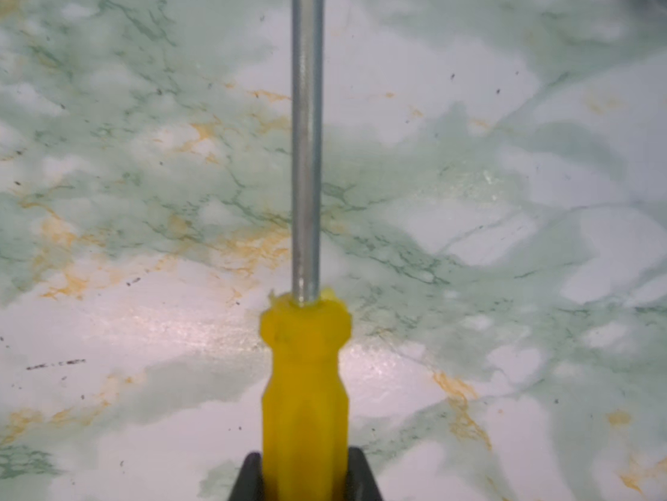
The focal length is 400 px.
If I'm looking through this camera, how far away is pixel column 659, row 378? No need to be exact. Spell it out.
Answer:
Seven inches
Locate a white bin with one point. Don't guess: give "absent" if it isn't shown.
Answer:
absent
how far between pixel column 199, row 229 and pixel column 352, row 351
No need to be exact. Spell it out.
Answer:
Three inches
